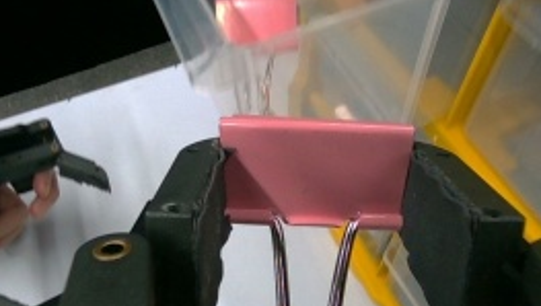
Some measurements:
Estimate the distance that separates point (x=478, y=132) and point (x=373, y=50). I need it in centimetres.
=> 7 cm
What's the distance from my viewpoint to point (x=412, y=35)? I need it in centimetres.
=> 15 cm
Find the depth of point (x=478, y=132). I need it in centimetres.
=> 19 cm
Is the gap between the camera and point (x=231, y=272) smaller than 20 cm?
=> No
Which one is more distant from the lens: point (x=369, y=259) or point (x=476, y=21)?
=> Point (x=369, y=259)
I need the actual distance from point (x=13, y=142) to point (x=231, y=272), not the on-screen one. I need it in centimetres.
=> 20 cm
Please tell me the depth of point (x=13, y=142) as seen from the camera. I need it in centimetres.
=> 31 cm
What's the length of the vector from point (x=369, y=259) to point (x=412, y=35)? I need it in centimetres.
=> 25 cm
